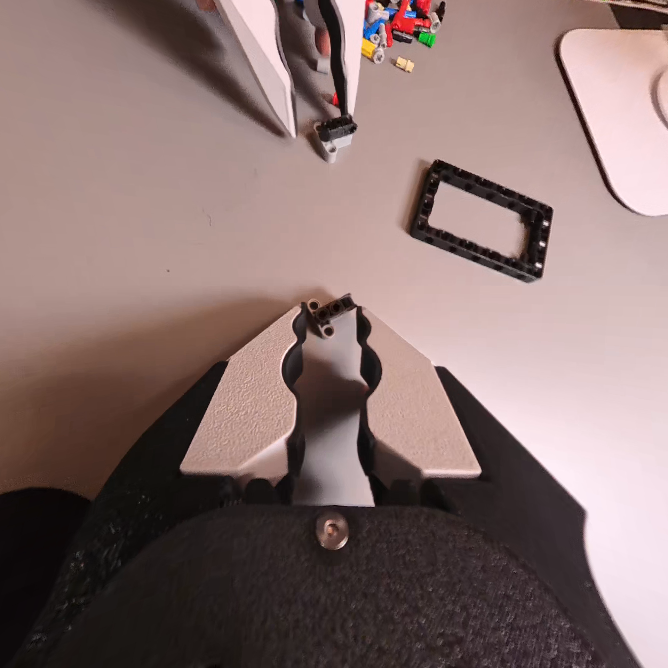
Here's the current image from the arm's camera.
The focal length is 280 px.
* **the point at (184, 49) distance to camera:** 17.8 cm
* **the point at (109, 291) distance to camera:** 14.5 cm
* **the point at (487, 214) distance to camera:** 18.9 cm
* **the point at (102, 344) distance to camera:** 14.0 cm
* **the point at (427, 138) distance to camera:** 19.3 cm
